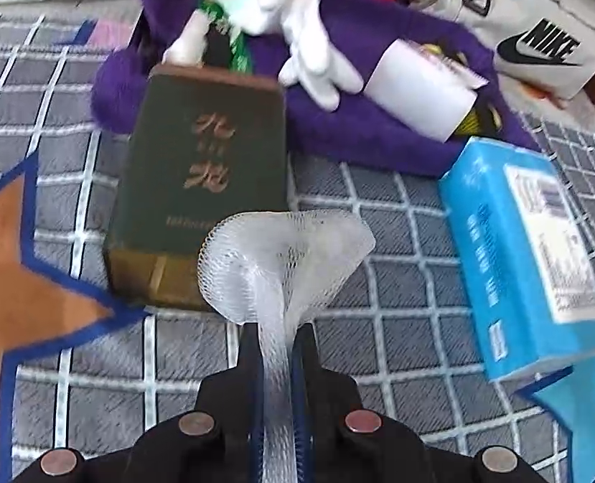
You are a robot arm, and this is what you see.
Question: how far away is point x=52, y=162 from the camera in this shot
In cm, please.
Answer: The camera is 23.7 centimeters from point x=52, y=162.

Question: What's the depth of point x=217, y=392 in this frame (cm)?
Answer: The camera is 8.7 centimeters from point x=217, y=392.

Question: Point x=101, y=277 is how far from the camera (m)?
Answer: The depth is 0.215 meters.

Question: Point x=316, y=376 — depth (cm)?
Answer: I'd estimate 9.4 centimeters.

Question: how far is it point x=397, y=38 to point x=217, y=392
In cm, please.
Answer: I get 43.0 centimeters.

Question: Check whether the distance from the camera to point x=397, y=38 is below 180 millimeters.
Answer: no

